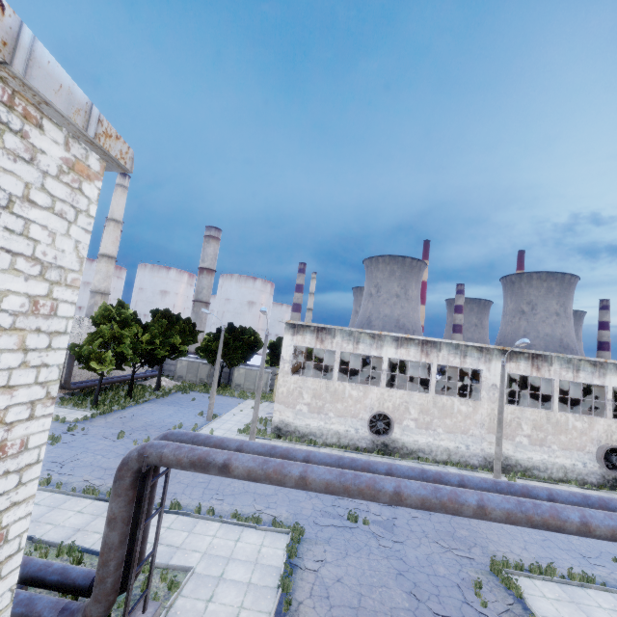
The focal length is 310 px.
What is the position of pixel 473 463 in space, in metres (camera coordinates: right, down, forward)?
(13.40, 12.54, 25.00)

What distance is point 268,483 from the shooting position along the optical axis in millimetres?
7391

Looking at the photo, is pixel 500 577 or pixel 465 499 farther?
pixel 500 577

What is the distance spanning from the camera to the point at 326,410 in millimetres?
26234

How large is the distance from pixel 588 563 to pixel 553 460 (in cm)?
1246

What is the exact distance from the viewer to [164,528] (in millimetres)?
12789

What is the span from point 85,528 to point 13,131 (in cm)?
1464

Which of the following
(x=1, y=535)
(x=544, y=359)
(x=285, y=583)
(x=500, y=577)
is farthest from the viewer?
(x=544, y=359)

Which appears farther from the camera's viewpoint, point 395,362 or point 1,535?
point 395,362

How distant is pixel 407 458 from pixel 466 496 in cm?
2043

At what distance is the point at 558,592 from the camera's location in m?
12.0

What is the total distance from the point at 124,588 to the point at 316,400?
18968mm

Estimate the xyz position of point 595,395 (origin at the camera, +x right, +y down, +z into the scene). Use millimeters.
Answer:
(38989, 11860, 41938)

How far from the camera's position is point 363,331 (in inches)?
1039

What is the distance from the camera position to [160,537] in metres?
12.2

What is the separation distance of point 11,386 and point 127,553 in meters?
6.94

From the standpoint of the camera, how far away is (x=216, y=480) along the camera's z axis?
17484mm

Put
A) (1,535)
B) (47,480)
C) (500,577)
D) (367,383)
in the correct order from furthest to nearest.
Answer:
(367,383), (47,480), (500,577), (1,535)

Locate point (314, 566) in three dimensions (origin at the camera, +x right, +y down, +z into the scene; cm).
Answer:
(24, 976, 1168)

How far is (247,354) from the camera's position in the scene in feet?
154

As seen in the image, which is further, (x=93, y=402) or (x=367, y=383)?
(x=367, y=383)

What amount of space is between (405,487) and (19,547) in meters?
7.10

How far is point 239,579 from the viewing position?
34.9 ft
